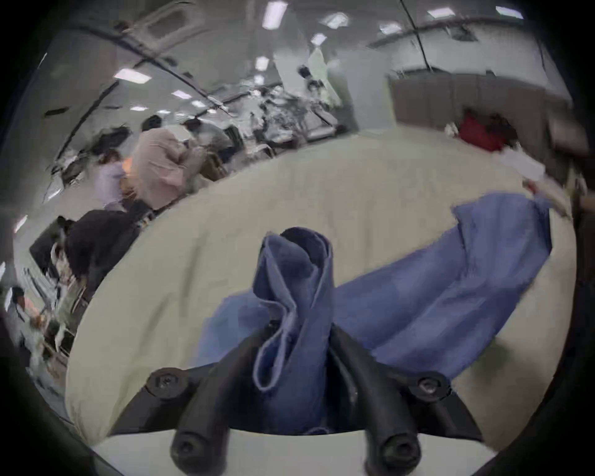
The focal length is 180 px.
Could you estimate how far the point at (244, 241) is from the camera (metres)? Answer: About 0.282 metres
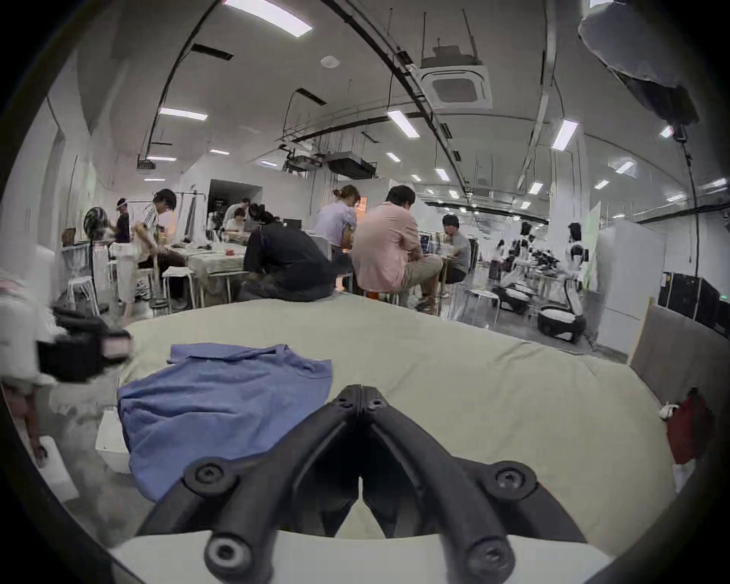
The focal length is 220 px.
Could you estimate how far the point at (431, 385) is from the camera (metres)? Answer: About 0.503 metres
